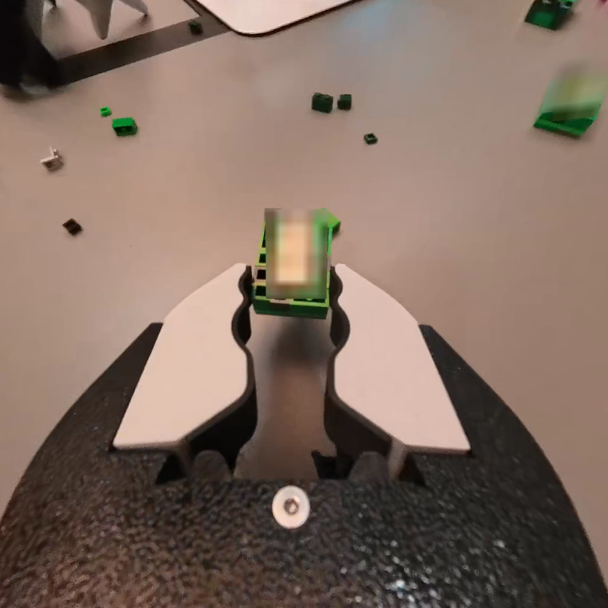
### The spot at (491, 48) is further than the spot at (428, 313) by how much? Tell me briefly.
Approximately 4.5 inches.

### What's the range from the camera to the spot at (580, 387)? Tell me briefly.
I'd estimate 6.5 inches.

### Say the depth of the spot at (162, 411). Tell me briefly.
Roughly 2.7 inches.

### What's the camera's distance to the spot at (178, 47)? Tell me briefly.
The depth is 11.5 inches.

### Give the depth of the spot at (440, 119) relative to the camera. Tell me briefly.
Estimated at 9.8 inches.

